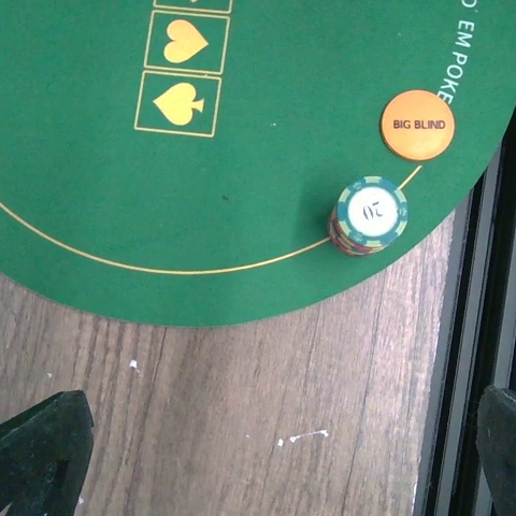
Q1. left shift needed to align gripper with the orange disc at <417, 124>?
[A] No [B] Yes
A1. A

Q2. From the tips of the fingers, how far forward along the approach axis is the orange disc at <417, 124>?
[A] 22.4 centimeters [B] 5.0 centimeters [C] 10.6 centimeters [D] 2.4 centimeters
A2. A

Q3. in the cam frame, jaws up or down toward the orange disc at <417, 124>
[A] up [B] down
A3. A

